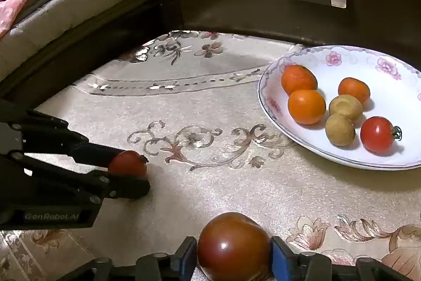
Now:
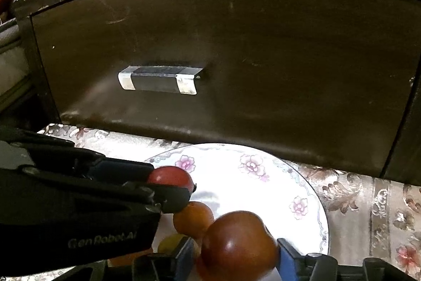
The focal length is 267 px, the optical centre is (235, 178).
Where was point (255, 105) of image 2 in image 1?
[386, 26]
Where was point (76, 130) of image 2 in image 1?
[208, 34]
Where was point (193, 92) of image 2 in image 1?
[344, 6]
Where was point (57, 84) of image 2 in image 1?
out of view
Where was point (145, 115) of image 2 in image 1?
[287, 25]
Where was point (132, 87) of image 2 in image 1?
out of view
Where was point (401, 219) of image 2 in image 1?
out of view
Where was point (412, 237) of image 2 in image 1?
out of view
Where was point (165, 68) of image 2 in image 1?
out of view
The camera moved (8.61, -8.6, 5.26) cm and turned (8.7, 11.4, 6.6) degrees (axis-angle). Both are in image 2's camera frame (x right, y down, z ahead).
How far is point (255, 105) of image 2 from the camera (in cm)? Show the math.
In image 1: (386, 26)
Lens distortion: too large to triangulate
Depth by eye ≈ 23.3 cm
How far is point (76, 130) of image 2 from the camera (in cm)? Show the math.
In image 1: (208, 34)
Lens distortion: too large to triangulate
Depth by eye ≈ 32.6 cm
